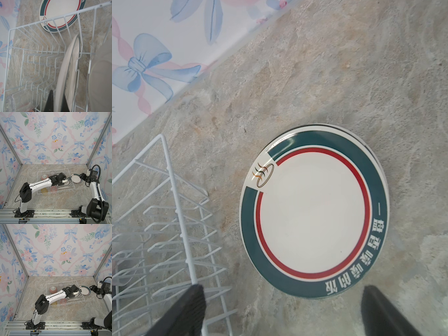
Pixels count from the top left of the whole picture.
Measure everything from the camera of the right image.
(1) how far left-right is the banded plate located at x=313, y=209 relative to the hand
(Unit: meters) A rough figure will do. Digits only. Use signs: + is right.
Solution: 0.04
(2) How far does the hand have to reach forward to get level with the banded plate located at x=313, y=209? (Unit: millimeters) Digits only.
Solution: 151
